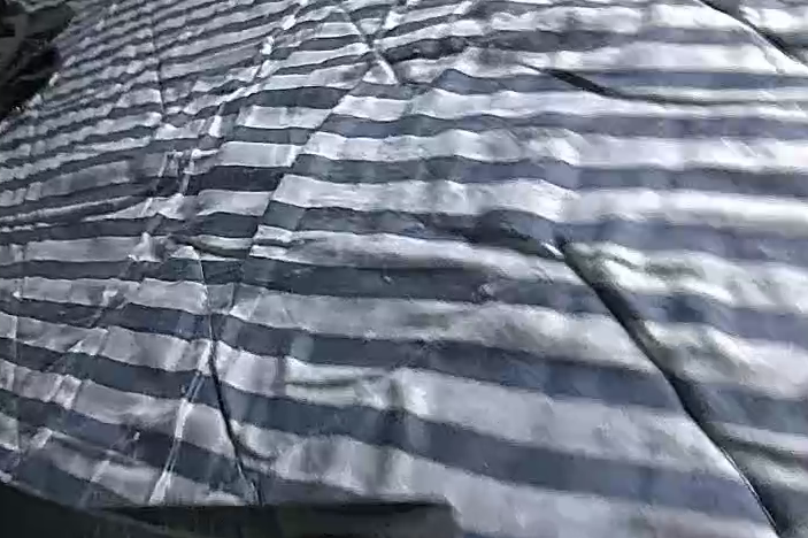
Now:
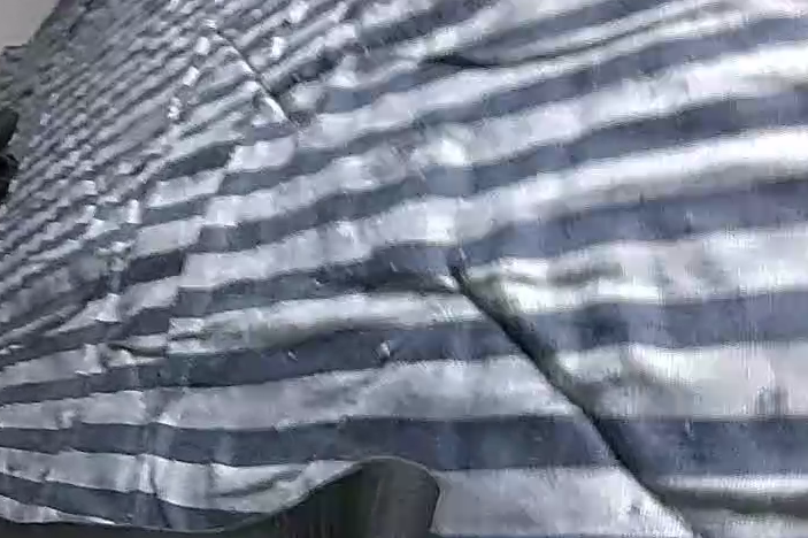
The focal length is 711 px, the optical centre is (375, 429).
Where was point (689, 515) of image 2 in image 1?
[738, 459]
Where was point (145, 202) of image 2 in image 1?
[233, 120]
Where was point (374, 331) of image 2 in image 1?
[476, 274]
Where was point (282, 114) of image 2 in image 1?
[394, 78]
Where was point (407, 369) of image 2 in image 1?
[507, 308]
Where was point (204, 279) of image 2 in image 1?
[298, 198]
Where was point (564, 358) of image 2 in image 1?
[651, 326]
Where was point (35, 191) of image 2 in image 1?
[83, 88]
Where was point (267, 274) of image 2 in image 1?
[368, 207]
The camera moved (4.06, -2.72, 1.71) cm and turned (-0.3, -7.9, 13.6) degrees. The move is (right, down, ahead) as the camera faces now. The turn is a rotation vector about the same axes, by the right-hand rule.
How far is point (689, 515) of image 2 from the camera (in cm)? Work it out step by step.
In image 1: (738, 459)
Lens distortion: too large to triangulate
Depth ≈ 10.0 cm
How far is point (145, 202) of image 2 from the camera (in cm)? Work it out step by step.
In image 1: (233, 120)
Lens distortion: too large to triangulate
Depth ≈ 27.0 cm
